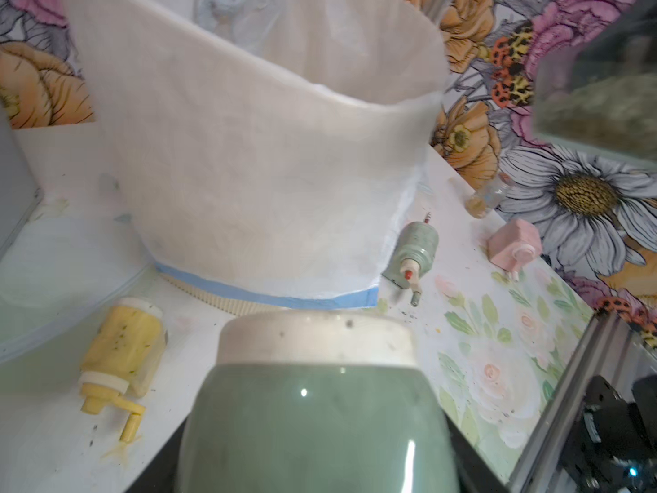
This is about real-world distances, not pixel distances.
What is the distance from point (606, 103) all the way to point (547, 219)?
0.714m

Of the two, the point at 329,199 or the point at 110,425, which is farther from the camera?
the point at 110,425

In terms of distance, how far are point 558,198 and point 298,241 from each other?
27.94 inches

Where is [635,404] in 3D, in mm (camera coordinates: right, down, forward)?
(410, 197, 426)

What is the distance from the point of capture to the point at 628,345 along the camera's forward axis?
63.3cm

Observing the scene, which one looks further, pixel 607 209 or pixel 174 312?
pixel 607 209

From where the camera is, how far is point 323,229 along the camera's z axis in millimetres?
222

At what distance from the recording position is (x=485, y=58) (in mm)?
704

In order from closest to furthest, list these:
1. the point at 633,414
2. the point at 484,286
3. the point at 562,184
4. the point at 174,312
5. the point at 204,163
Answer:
the point at 204,163 < the point at 174,312 < the point at 633,414 < the point at 484,286 < the point at 562,184

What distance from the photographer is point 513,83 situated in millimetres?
680

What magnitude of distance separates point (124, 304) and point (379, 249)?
0.746ft

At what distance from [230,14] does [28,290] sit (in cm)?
34.3

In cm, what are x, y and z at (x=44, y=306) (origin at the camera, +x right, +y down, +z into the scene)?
(-30.2, 6.0, 31.3)

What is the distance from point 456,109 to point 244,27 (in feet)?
2.154

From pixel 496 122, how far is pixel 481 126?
3.8cm

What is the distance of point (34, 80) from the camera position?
39.0 cm

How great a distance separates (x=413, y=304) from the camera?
453 millimetres

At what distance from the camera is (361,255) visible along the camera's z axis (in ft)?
0.868

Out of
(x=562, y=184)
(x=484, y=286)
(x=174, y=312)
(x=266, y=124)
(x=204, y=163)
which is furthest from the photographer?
(x=562, y=184)

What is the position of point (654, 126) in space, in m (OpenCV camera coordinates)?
(0.122, -0.042, 0.116)

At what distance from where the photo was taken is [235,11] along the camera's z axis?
28.6 centimetres

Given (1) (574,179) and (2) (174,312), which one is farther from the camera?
(1) (574,179)

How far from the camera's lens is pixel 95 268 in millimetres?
351
